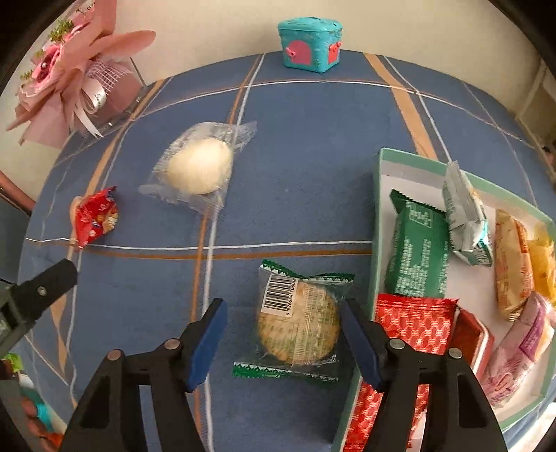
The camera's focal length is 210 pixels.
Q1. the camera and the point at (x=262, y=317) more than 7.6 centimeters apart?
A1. yes

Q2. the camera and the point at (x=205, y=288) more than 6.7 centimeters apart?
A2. yes

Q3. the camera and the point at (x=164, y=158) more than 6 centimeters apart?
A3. yes

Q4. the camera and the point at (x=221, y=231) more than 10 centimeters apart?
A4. yes

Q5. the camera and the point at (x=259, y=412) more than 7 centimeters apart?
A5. yes

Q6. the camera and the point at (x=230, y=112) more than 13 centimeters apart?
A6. yes

